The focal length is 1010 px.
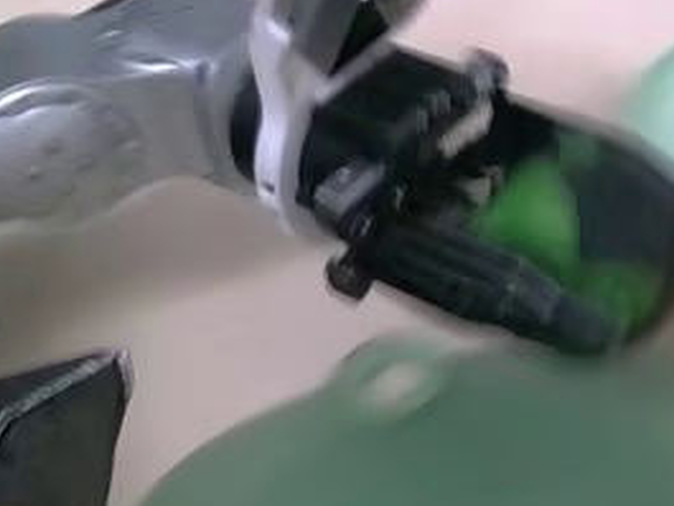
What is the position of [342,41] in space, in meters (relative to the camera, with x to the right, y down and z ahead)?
(0.002, -0.058, 0.280)

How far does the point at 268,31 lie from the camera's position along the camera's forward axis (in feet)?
0.95

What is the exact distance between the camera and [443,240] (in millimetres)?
287

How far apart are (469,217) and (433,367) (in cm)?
6.3

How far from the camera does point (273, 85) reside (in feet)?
0.98

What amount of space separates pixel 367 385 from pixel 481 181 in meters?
0.08

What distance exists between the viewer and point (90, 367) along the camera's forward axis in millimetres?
93

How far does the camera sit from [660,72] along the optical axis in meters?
0.44

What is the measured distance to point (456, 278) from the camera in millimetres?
280

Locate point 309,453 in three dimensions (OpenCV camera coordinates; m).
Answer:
(-0.009, 0.064, 0.317)

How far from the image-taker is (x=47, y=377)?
0.09 m

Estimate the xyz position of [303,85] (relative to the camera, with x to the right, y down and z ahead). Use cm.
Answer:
(-0.9, -4.8, 29.6)

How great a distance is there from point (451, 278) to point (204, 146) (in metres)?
0.10

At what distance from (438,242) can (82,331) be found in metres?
0.15

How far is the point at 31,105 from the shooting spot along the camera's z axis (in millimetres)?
315

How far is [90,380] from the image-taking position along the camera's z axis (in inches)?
3.60
